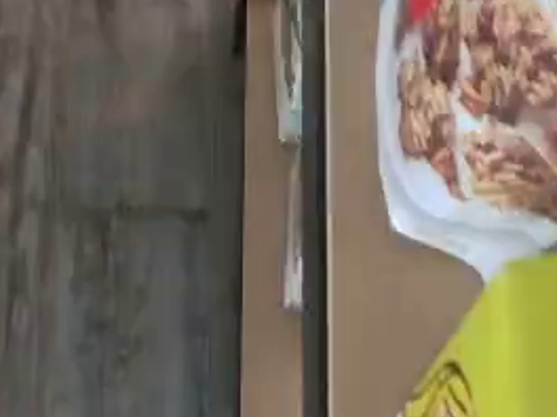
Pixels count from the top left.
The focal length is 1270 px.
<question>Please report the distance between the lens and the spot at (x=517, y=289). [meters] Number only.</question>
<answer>0.193</answer>
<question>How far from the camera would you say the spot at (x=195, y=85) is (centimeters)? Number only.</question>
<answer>122.3</answer>
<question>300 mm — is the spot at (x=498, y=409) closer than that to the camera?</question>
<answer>yes</answer>
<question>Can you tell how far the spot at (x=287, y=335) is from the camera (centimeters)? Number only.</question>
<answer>103.7</answer>
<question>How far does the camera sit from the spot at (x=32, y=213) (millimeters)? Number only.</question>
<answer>1151</answer>
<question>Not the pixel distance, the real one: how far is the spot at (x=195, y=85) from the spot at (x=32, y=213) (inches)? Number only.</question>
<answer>7.8</answer>
